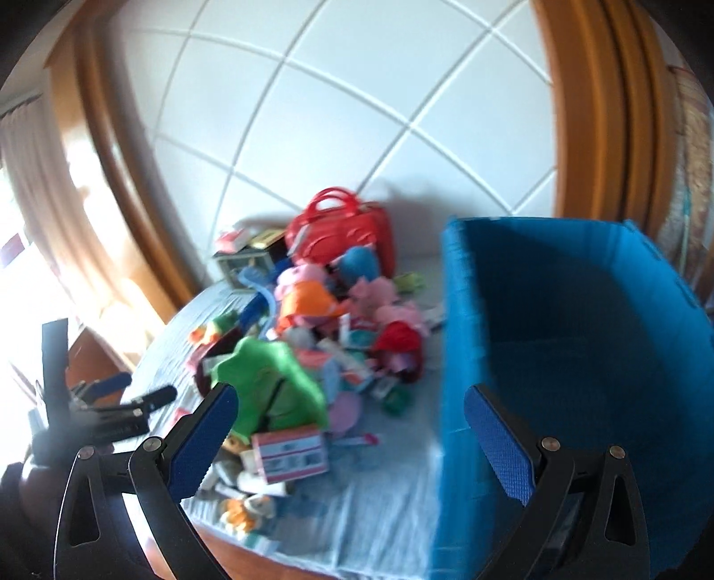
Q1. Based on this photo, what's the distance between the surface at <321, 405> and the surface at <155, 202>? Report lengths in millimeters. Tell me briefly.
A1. Estimated: 1111 mm.

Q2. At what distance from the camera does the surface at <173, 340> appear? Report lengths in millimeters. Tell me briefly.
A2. I'd say 884 mm.

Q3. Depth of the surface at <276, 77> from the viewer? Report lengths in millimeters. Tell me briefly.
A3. Maybe 587 mm.

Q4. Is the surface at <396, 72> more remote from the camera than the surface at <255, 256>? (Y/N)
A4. N.

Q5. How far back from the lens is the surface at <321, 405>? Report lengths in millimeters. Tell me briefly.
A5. About 428 mm from the camera.

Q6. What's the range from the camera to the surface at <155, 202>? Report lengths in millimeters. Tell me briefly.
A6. I'd say 910 mm.

